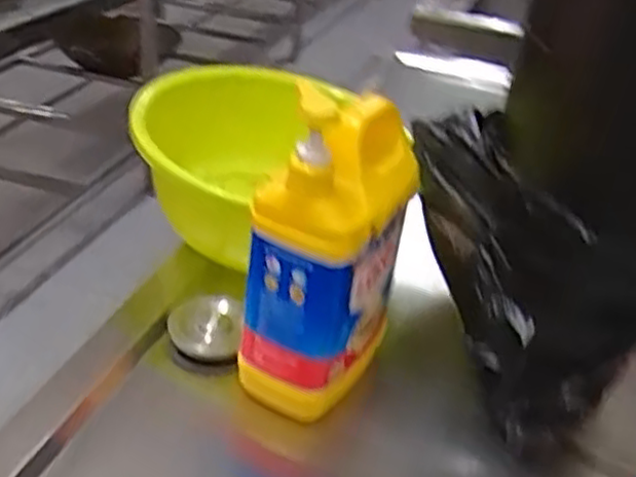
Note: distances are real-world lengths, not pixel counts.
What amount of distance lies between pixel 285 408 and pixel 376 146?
0.765 ft

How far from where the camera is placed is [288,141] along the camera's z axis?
1054mm

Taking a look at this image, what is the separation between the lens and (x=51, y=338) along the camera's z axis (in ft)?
6.55

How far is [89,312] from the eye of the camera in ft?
6.81

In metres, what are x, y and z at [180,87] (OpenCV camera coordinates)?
(-0.207, -0.227, 1.120)

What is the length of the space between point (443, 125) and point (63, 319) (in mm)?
1576

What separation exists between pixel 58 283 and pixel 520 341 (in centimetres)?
170.4

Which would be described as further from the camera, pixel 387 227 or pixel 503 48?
pixel 503 48

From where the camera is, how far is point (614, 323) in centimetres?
57.2

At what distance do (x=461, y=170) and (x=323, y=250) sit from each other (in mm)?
210

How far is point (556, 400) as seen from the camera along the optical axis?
592mm

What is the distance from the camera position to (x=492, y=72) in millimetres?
1398

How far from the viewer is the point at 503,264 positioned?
2.115 ft

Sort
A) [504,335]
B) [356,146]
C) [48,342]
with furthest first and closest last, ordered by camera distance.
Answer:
[48,342]
[504,335]
[356,146]

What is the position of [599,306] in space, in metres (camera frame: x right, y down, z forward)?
(0.218, 0.053, 0.574)

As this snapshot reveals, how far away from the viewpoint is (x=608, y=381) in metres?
0.58

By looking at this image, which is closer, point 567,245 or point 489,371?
point 567,245

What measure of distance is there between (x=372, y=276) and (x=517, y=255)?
127 millimetres

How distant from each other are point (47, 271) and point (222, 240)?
1.49 m

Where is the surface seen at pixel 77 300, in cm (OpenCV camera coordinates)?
(-66.9, 17.3, 207.1)

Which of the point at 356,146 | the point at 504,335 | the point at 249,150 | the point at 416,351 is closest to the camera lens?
the point at 356,146

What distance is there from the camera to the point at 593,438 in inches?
25.17
